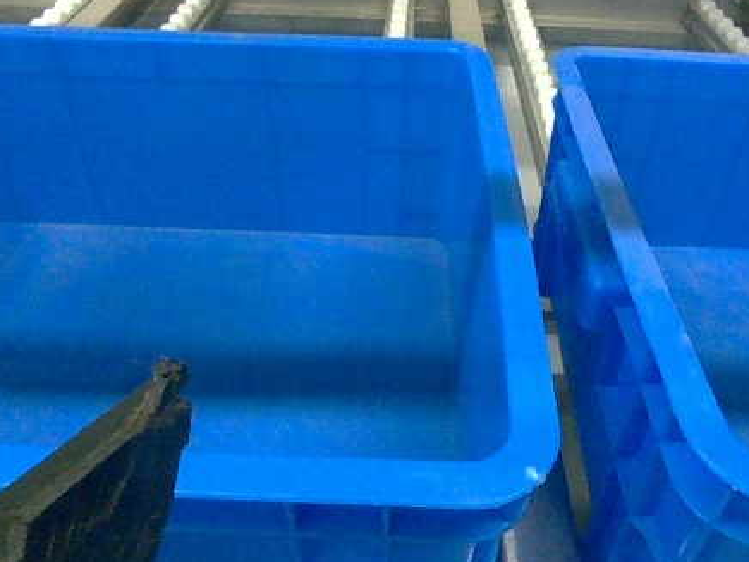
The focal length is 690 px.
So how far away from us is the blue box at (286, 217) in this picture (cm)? 52.2 centimeters
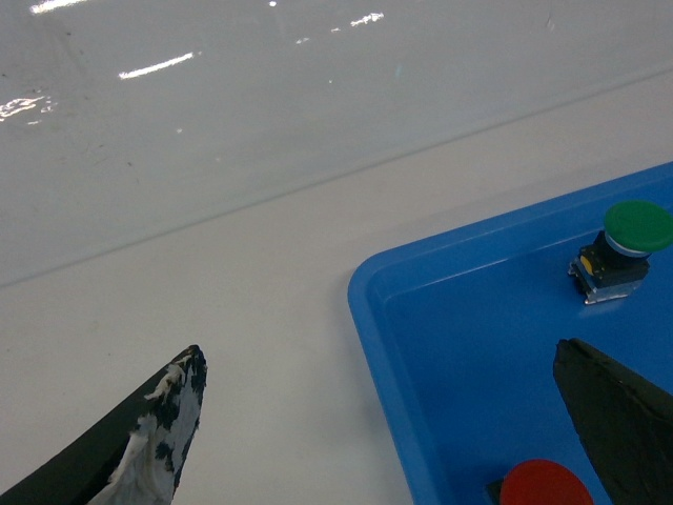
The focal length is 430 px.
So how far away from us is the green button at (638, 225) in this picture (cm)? 25.1 centimeters
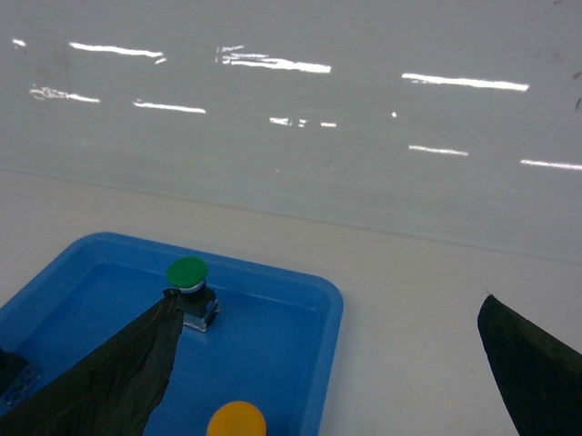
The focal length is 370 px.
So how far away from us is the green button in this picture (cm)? 34.3 centimeters
